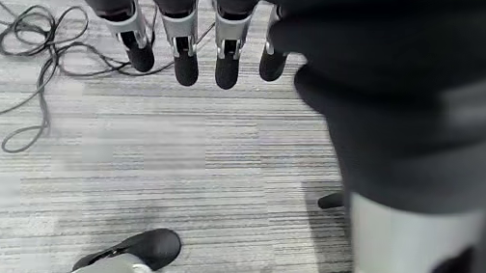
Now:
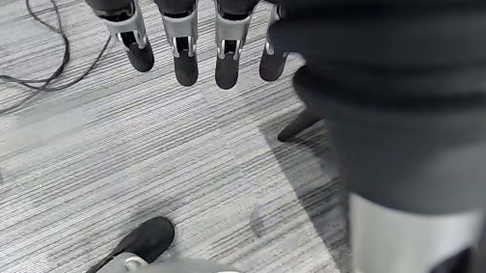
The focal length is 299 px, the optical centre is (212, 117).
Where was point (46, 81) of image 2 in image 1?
[123, 64]
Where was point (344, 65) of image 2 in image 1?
on the gripper
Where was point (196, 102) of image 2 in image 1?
[248, 134]
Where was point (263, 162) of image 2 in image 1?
[294, 220]
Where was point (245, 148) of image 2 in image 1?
[280, 198]
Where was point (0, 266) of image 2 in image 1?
[11, 212]
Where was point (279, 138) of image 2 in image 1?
[319, 203]
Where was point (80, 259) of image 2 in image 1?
[84, 237]
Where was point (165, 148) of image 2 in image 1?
[202, 165]
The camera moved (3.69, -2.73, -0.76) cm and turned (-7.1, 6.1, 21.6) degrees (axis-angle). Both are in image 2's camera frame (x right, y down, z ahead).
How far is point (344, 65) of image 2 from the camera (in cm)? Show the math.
Match in image 1: it moves with the camera, so can't triangulate
Estimated depth ~ 5.5 cm
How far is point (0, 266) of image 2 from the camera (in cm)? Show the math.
Match in image 1: (11, 212)
Lens distortion: small
Corrected for the turn = (11, 212) rotated by (7.1, -6.1, -21.6) degrees = (18, 253)
Disparity in x = 18 - 0 = 18 px
Pixels from centre = 18 - 212 = -194 px
Depth = (focal length * move right - pixels from centre * move ahead) / disparity = (299 * 3.69 - (-194) * (-0.76)) / 18 = (1103.31 - 147.44) / 18 = 955.87 / 18 = 53.1 cm
